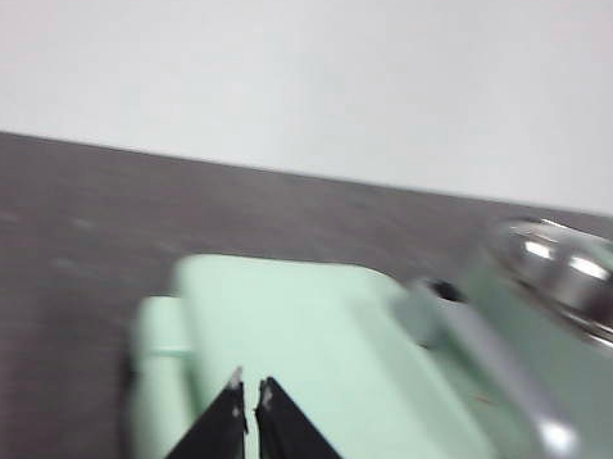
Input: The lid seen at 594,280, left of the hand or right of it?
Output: Going by the photo, right.
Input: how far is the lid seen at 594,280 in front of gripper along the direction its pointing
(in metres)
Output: 0.229 m from the fingertips.
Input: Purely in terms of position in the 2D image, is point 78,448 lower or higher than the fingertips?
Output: Point 78,448 is lower in the 2D image.
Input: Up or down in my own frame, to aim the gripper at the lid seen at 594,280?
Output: Shift down.
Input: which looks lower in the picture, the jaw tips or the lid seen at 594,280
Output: In the picture, the jaw tips appear lower than the lid seen at 594,280.
